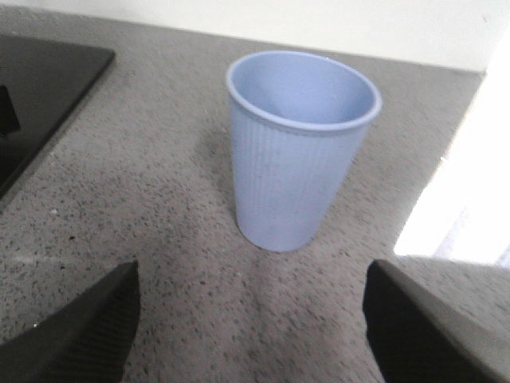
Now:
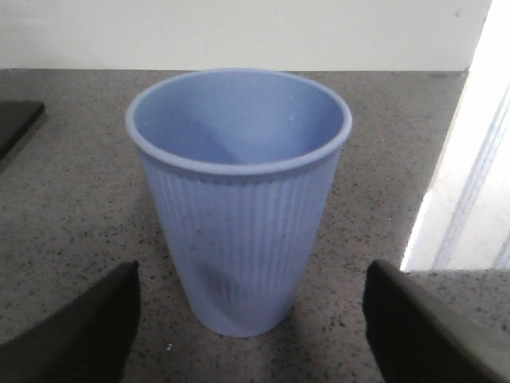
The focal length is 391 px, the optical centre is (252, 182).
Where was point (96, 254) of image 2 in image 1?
[167, 180]
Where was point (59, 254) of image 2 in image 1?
[140, 176]
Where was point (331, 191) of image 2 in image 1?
[352, 160]
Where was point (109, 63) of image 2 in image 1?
[168, 22]
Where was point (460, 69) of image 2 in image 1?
[479, 70]
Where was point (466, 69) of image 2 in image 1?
[484, 69]
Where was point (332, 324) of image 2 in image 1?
[340, 253]
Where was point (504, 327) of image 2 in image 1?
[466, 274]
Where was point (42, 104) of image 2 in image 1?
[113, 53]
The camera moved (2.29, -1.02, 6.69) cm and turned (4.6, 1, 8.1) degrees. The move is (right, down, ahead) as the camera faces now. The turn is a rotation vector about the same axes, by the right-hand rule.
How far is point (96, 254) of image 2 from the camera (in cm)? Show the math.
Same point in image 1: (167, 180)
Lens distortion: small
Corrected for the turn = (167, 180) rotated by (-4.6, -1, -8.1) degrees = (162, 224)
Shift in x = 162 - 96 = 66 px
Pixels from centre = 162 - 252 = -90 px
Depth = (focal length * move right - pixels from centre * move ahead) / shift = (391 * 2.29 - (-90) * 6.69) / 66 = (895.39 - (-602.1)) / 66 = 1497.49 / 66 = 22.7 cm
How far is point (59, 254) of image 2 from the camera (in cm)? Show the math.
Same point in image 1: (140, 176)
Lens distortion: small
Corrected for the turn = (140, 176) rotated by (-4.6, -1, -8.1) degrees = (135, 224)
Shift in x = 135 - 59 = 76 px
Pixels from centre = 135 - 252 = -117 px
Depth = (focal length * move right - pixels from centre * move ahead) / shift = (391 * 2.29 - (-117) * 6.69) / 76 = (895.39 - (-782.73)) / 76 = 1678.12 / 76 = 22.1 cm
